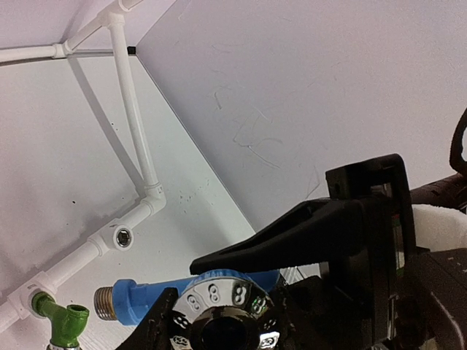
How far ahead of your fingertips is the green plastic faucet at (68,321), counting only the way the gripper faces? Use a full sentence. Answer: The green plastic faucet at (68,321) lies ahead of the gripper tips, along the gripper axis, by 2.1 centimeters.
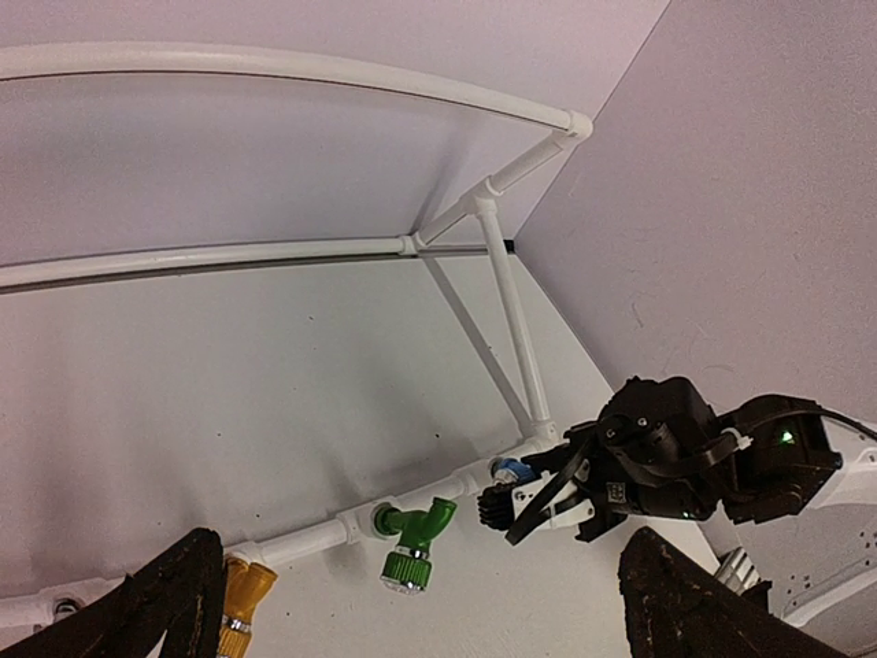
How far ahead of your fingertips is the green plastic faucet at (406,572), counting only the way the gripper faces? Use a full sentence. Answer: The green plastic faucet at (406,572) lies ahead of the gripper tips, along the gripper axis, by 15.1 centimeters.
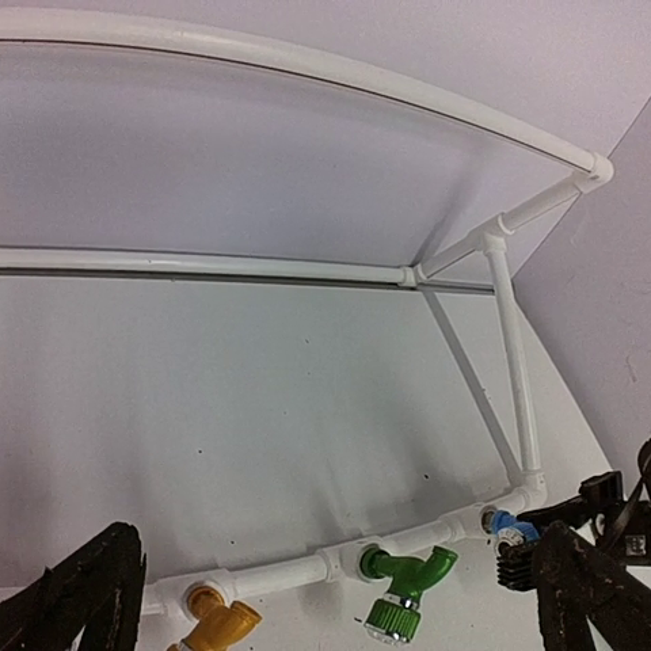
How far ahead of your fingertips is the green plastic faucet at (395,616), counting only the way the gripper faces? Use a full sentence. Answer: The green plastic faucet at (395,616) lies ahead of the gripper tips, along the gripper axis, by 10.3 centimeters.
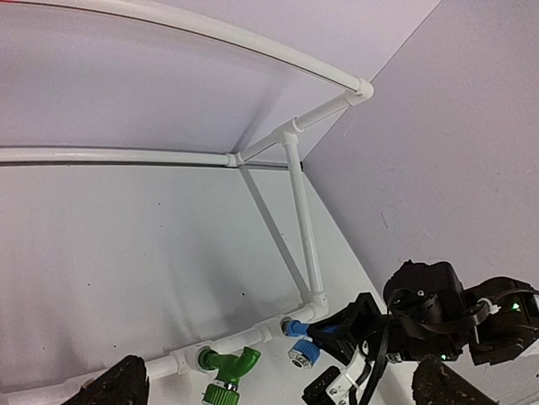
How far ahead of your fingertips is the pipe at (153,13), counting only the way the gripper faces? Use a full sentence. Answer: The pipe at (153,13) lies ahead of the gripper tips, along the gripper axis, by 23.3 centimeters.
